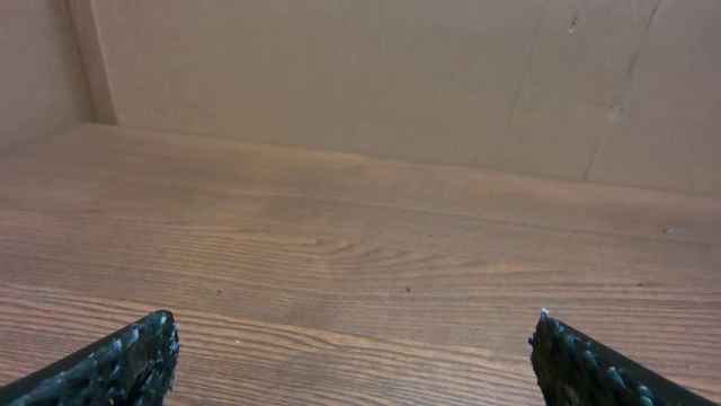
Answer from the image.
Checking: how far is the surface at column 525, row 41 from my camera right now (centimetres)? Format: JSON
Answer:
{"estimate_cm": 52.3}
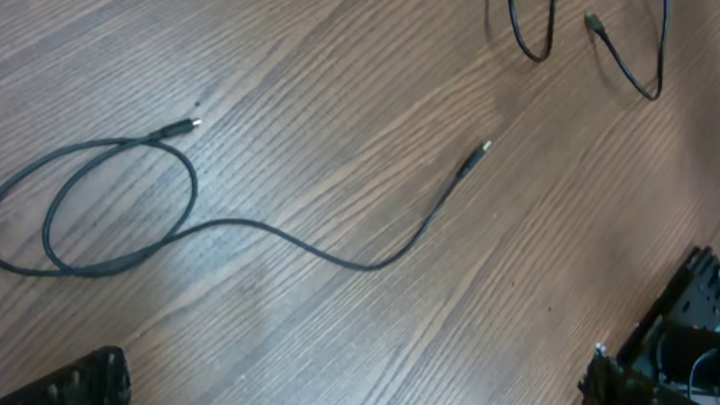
Checking: how far is the surface at column 130, row 192 from my camera right now (centimetres)? Format: JSON
Answer:
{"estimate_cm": 36.3}
